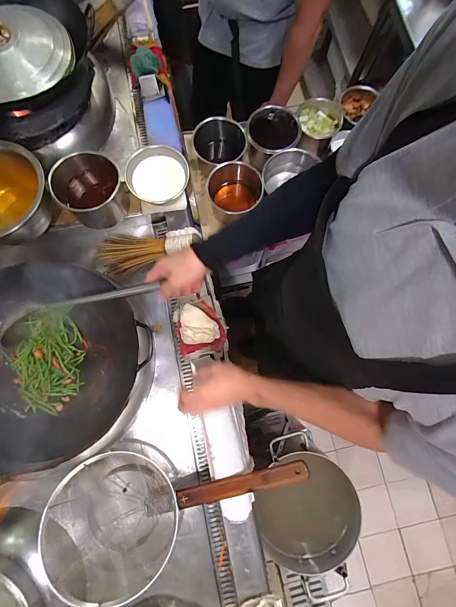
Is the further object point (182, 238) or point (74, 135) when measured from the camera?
point (74, 135)

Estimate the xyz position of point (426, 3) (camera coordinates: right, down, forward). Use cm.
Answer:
(63.1, -95.2, 91.8)

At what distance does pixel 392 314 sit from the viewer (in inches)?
10.31

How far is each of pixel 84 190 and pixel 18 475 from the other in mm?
723

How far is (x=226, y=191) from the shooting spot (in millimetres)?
889

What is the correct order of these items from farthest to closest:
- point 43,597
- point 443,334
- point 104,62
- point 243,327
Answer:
point 243,327
point 104,62
point 43,597
point 443,334

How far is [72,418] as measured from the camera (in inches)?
26.61

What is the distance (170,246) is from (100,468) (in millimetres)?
607

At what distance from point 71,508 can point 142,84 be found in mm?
1208

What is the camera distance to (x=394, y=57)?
3.860 ft

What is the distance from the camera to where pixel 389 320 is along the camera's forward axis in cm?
26.4

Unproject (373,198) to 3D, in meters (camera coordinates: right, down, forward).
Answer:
(0.145, -0.105, 0.289)

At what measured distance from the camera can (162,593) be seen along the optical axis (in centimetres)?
71.2

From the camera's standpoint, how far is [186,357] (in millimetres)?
726

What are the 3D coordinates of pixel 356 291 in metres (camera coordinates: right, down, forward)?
(0.136, -0.013, 0.306)

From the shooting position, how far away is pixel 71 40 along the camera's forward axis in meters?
0.859

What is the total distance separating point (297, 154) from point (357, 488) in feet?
4.907

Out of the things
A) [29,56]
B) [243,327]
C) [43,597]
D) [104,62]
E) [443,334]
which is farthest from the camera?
[243,327]

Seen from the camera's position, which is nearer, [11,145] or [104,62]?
[11,145]

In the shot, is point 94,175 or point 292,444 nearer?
point 94,175

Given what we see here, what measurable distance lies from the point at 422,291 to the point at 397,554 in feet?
5.617

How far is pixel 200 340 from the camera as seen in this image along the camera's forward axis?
0.717 meters

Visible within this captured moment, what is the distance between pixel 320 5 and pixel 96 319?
0.916 meters
